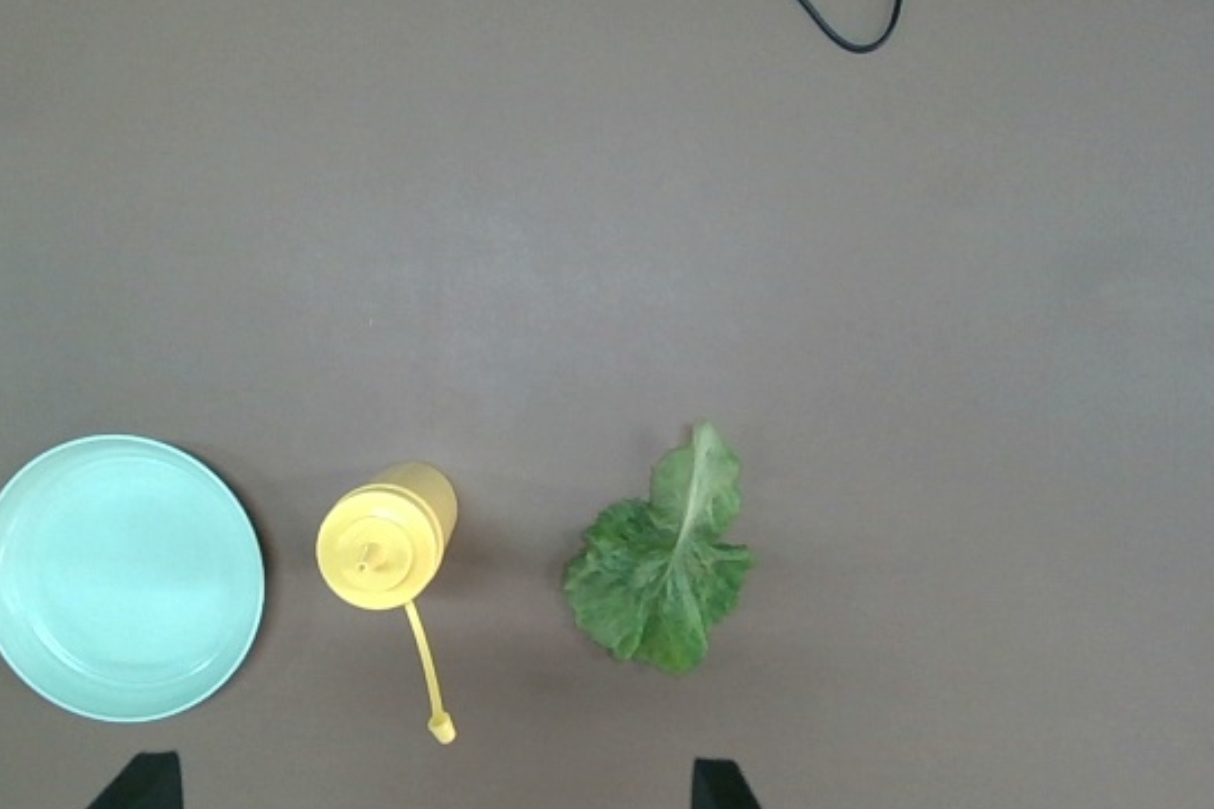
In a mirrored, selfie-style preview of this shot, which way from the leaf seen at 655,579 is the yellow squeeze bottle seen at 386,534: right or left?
right
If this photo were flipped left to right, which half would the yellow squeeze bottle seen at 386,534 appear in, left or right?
right
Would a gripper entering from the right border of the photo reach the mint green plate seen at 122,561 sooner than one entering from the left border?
no
